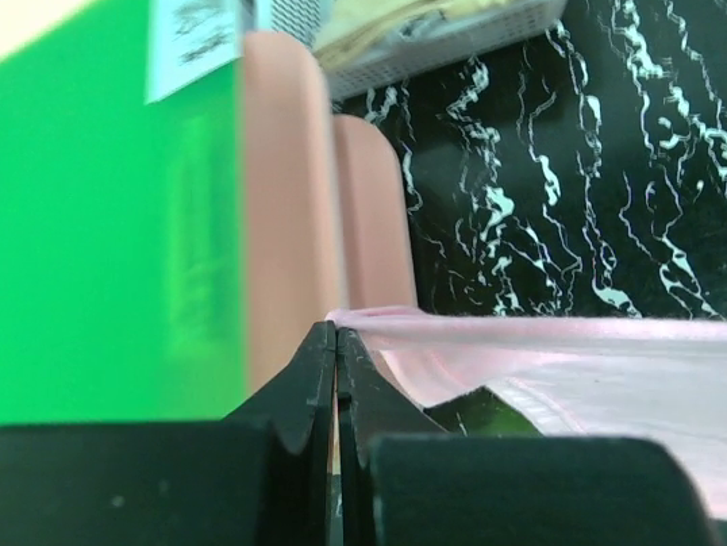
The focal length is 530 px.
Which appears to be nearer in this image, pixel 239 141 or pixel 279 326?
pixel 239 141

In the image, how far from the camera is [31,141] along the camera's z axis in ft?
0.916

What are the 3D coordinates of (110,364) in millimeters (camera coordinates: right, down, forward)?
(-107, 38, 218)

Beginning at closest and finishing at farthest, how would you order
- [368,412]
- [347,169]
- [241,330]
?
[368,412]
[241,330]
[347,169]

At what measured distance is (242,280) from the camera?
0.197 metres

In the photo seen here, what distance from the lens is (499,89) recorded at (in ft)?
1.854

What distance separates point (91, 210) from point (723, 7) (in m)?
0.563

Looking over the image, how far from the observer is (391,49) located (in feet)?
1.643

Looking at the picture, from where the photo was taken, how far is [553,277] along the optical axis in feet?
1.650

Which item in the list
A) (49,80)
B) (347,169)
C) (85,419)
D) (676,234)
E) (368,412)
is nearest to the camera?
(368,412)

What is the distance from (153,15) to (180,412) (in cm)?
18.7

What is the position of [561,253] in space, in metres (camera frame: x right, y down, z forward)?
(0.187, -0.019, 0.504)

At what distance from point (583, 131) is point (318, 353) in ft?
1.612

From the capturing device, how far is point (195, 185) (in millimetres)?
214

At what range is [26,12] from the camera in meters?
0.313

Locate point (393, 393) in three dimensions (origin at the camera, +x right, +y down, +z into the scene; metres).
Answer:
(0.005, 0.021, 0.090)

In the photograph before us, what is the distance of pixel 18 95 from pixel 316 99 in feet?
0.691

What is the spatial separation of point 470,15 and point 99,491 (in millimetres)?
517

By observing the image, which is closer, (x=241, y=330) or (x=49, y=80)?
(x=241, y=330)

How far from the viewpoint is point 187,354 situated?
199 mm

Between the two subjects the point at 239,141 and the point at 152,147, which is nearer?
the point at 239,141

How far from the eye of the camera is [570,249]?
0.502 m

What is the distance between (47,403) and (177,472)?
0.242 metres
